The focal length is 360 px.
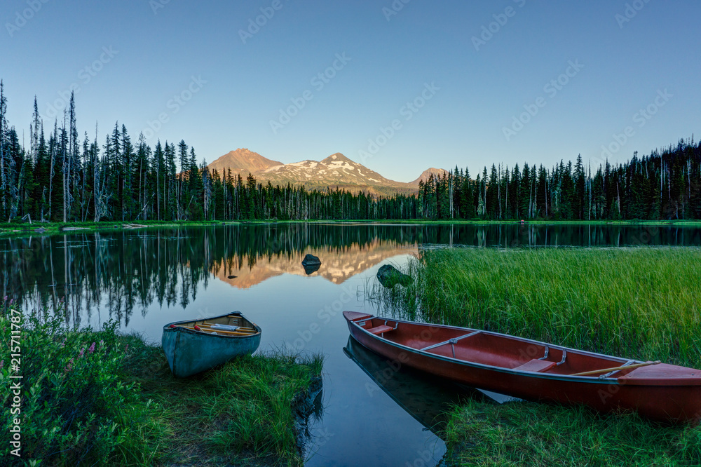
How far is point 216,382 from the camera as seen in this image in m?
6.93

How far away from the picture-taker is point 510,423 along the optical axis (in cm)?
599

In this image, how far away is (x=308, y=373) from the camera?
7891mm

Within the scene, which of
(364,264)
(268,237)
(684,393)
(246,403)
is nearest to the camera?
(684,393)

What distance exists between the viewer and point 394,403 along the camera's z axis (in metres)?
7.45

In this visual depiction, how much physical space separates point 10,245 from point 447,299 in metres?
38.5

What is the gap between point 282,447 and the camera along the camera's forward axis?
5.43 meters

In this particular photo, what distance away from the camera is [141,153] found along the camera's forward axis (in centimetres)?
7719

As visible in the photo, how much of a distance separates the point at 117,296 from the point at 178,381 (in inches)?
422

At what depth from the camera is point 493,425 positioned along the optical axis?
5.97 m

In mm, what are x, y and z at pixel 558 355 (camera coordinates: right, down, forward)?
(4158, 2433, 7109)

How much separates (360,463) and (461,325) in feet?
22.9

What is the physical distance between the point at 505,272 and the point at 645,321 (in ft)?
19.4

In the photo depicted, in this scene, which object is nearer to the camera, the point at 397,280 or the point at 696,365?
the point at 696,365

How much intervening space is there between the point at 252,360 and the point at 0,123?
66108 mm

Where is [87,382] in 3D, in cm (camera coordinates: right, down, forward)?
(-324, 184, 439)

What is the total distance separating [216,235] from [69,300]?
43003mm

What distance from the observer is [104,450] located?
13.7 ft

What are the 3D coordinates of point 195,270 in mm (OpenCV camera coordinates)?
(-10295, 2440, 23562)

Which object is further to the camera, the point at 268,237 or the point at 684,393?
the point at 268,237

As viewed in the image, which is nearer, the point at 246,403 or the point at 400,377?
the point at 246,403

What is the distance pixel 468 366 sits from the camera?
7.02 meters

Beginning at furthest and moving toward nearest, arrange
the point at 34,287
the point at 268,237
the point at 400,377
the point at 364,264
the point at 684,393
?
1. the point at 268,237
2. the point at 364,264
3. the point at 34,287
4. the point at 400,377
5. the point at 684,393
